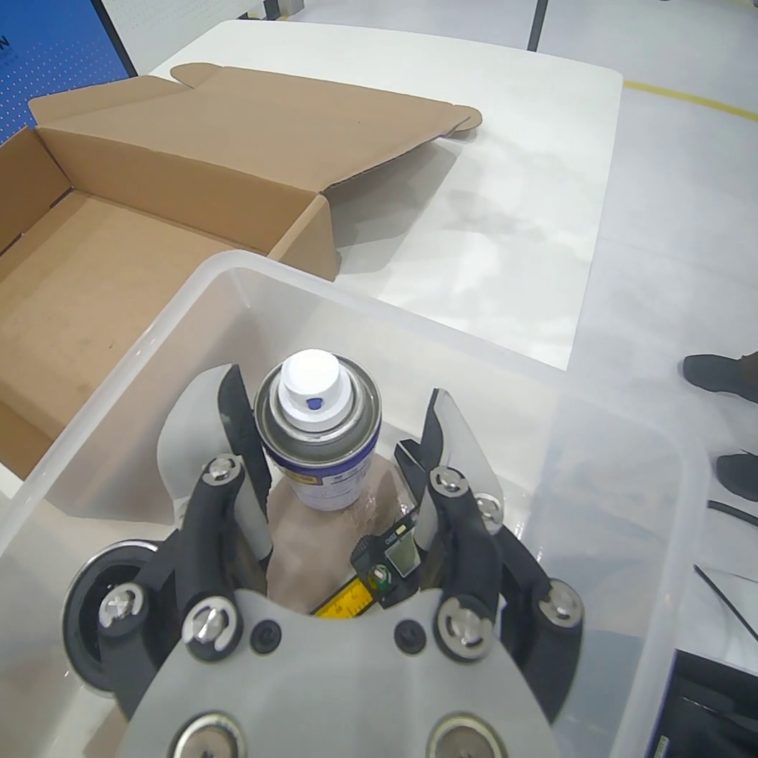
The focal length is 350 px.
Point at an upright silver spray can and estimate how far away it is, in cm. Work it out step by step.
Position in the image: (323, 467)
Opposite edges: (255, 410), (375, 447)
Span in the image = √((375 − 255)² + (447 − 410)²) = 126 px
Actual span ≈ 4.2 cm
Distance from the camera = focal length × actual span ÷ span in the image = 350 × 4.2 ÷ 126 = 11.7 cm
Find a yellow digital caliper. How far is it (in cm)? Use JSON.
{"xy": [386, 560], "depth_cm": 16.7}
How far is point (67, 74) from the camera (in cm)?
165.5
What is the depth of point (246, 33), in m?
0.48
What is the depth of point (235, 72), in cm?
41.4
